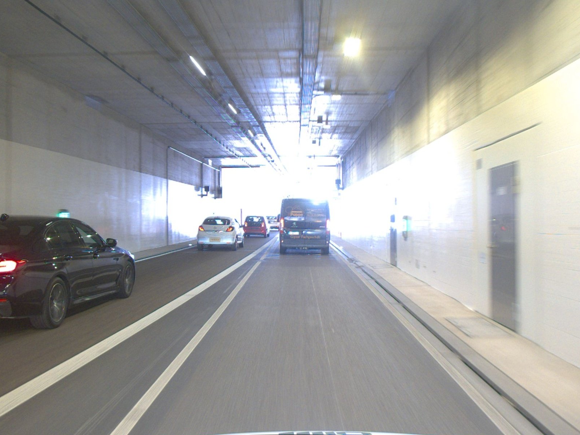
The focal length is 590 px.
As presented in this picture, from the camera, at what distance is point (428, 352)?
22.7ft

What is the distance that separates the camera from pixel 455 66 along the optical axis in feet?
35.7

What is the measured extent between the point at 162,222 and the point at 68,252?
18233 millimetres

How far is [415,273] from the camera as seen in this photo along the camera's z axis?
15.0 m

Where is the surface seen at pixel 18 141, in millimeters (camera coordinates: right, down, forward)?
(-6431, -1728, 13918)

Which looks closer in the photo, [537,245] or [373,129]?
[537,245]

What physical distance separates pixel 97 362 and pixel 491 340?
15.4ft

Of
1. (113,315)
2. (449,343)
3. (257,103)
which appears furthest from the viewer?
(257,103)

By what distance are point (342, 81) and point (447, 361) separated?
11.0 m

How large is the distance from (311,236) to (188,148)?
12.0 meters

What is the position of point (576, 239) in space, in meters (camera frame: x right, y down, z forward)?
(3.01, 0.22, 6.14)

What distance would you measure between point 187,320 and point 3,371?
3.10 meters

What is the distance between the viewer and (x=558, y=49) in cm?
663

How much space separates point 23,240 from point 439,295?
7471 millimetres

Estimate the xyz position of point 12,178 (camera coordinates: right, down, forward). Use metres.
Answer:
(-6.44, -0.86, 13.62)

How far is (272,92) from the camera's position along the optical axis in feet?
57.6

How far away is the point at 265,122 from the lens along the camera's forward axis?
23.4 m

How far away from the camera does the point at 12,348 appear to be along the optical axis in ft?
22.7

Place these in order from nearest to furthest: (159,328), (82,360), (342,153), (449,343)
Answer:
1. (82,360)
2. (449,343)
3. (159,328)
4. (342,153)

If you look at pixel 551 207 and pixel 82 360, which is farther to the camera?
pixel 551 207

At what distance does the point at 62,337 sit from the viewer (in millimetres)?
7592

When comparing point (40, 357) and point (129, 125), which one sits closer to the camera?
point (40, 357)

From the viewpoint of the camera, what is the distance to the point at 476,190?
9.60 metres
